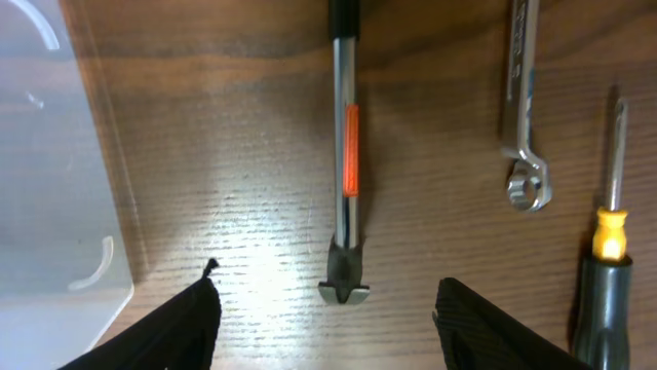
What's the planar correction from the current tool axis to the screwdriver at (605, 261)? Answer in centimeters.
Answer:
It's 13.2 centimeters right and 2.7 centimeters down.
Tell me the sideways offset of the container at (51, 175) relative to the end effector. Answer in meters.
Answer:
That's 0.136 meters left.
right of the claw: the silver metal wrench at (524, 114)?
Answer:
Yes.
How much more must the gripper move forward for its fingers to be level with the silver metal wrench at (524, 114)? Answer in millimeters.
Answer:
That'd be 65 millimeters.
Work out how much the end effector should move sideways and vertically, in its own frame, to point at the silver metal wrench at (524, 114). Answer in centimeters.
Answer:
Move 8.2 centimeters right and 4.0 centimeters up.
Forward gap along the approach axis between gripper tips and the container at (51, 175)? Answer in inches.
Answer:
Approximately 3.0 inches.
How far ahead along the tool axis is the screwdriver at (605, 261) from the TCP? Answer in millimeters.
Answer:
56 millimeters more.
